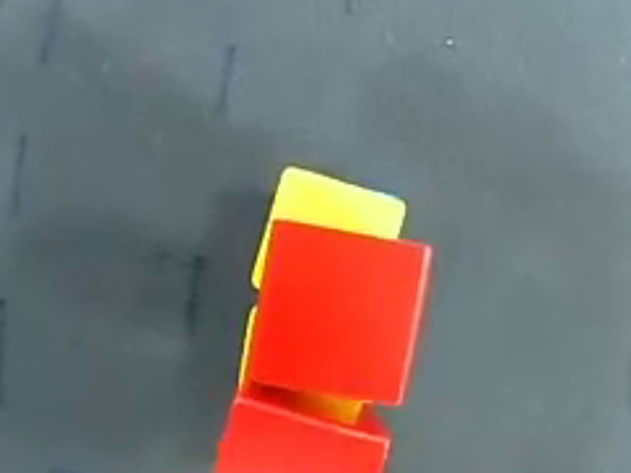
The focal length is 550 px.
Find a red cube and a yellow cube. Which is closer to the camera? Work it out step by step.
Red cube: at (338, 315), depth ≈ 9.8 cm
Yellow cube: at (320, 198), depth ≈ 13.0 cm
Comparison: 9.8 < 13.0
Closer: red cube
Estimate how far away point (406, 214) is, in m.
0.216
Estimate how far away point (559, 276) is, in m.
0.218
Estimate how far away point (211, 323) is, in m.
0.215
